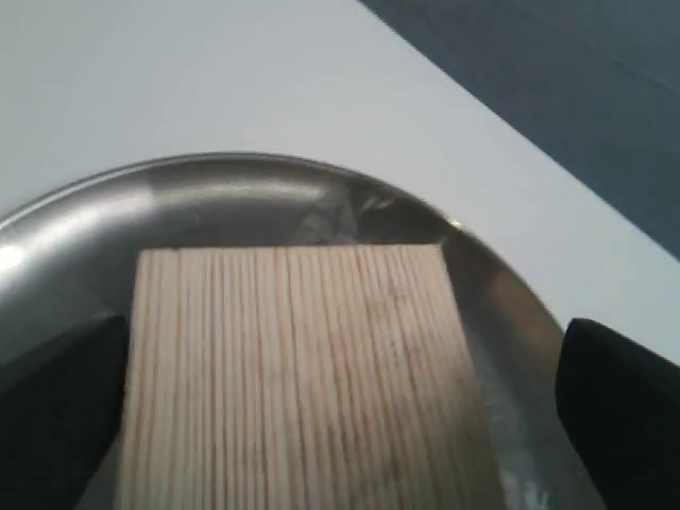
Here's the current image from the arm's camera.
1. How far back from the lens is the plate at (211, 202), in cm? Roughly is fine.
Looks like 23 cm.
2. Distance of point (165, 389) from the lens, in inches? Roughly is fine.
4 in or so.
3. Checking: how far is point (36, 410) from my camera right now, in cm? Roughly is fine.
It's 9 cm away.
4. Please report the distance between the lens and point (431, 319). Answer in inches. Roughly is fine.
Depth: 5 in.
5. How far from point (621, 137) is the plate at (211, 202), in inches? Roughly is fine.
Estimated: 25 in.
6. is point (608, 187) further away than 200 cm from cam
no
